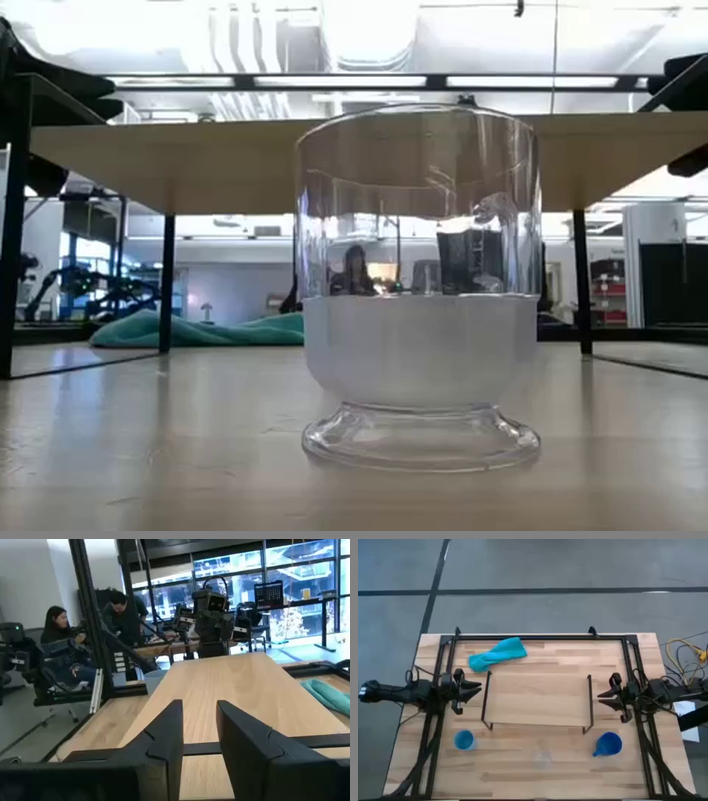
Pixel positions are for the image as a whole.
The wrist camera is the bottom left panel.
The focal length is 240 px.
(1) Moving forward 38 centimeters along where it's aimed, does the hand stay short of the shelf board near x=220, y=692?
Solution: no
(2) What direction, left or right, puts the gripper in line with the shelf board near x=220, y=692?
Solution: Right, judging by the image.
